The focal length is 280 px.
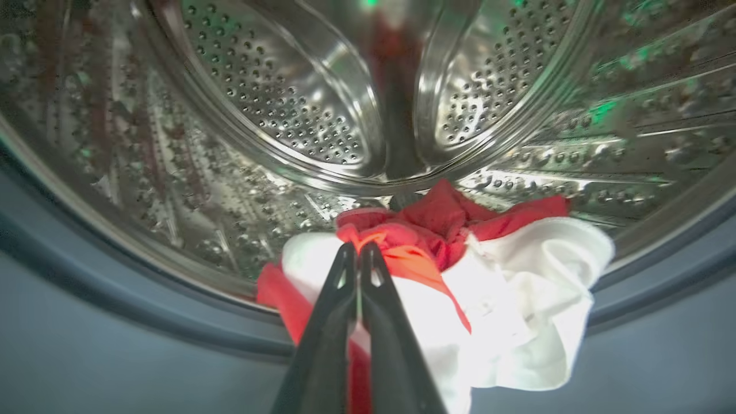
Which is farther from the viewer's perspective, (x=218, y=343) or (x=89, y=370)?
(x=218, y=343)

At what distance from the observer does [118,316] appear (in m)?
0.142

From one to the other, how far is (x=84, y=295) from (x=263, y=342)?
98 millimetres

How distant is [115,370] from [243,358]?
0.209 ft

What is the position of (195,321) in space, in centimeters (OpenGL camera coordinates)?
(-10.7, -6.2, -17.2)

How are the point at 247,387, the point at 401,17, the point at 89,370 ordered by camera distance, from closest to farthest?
the point at 89,370, the point at 247,387, the point at 401,17

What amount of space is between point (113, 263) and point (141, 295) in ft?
0.077

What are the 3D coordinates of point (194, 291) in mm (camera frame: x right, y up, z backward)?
(-112, -45, -180)

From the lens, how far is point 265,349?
0.182 meters

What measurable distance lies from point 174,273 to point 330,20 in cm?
29.3

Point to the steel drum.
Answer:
(276, 115)

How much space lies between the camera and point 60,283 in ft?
0.415

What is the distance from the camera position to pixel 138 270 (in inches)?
6.38

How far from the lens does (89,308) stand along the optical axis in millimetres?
133

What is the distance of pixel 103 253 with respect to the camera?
15.0 cm

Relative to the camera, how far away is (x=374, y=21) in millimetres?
300

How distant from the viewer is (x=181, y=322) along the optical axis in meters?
0.166

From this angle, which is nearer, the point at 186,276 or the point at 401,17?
the point at 186,276
